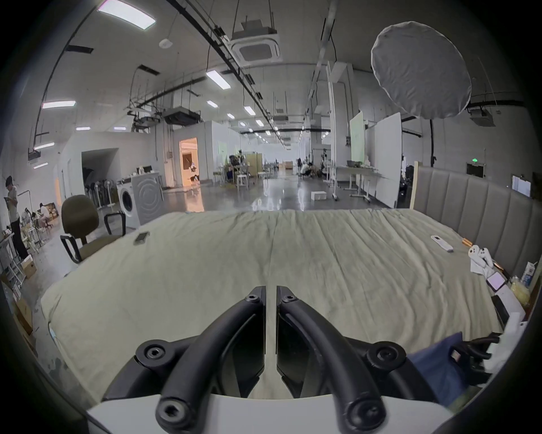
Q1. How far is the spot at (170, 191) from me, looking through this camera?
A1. 568.6 centimetres

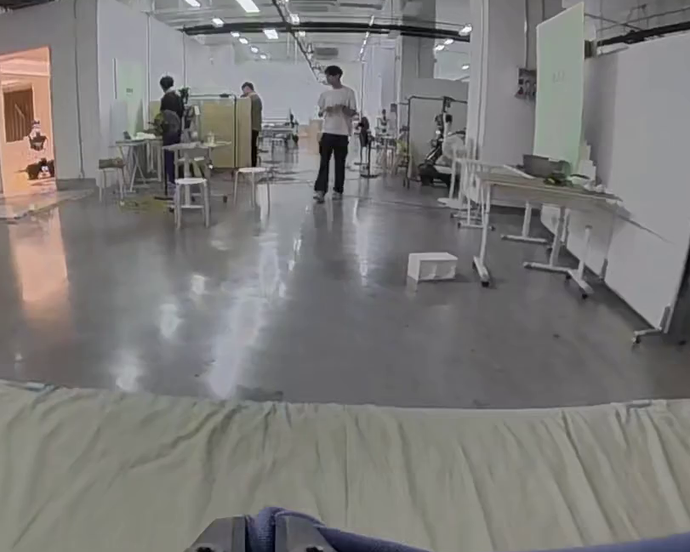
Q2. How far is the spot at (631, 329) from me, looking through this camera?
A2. 272.3 centimetres

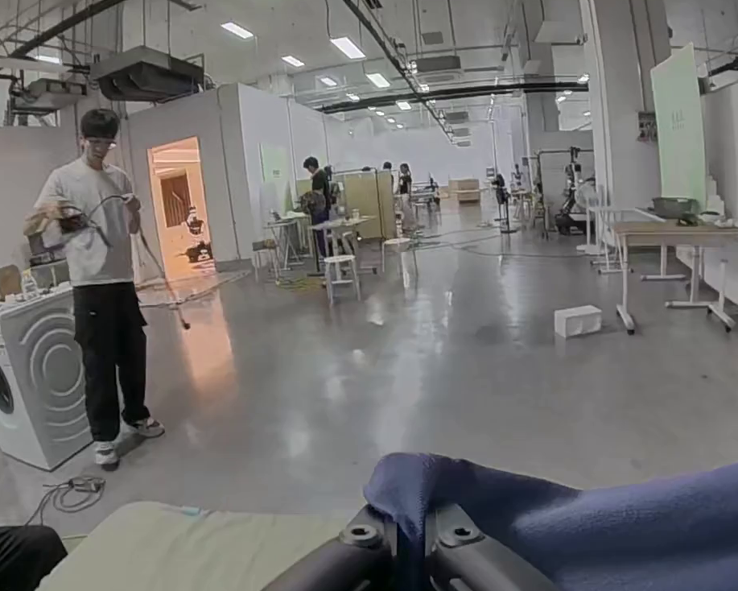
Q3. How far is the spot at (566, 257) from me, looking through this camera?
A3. 528.7 centimetres

